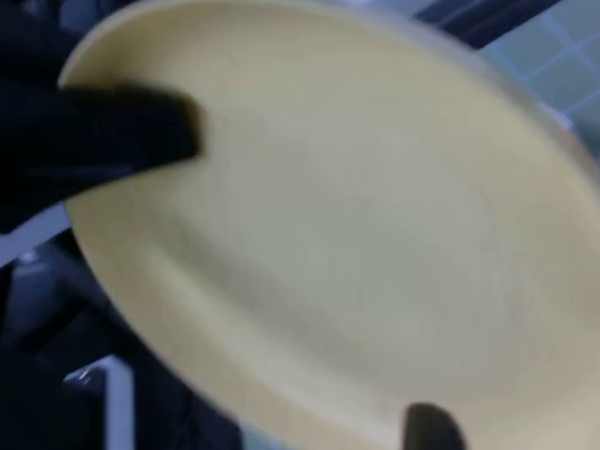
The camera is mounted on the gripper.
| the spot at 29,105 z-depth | 8 inches |
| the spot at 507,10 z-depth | 24 inches |
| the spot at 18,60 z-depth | 9 inches |
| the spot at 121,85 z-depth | 9 inches |
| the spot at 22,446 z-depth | 16 inches |
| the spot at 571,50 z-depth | 21 inches |
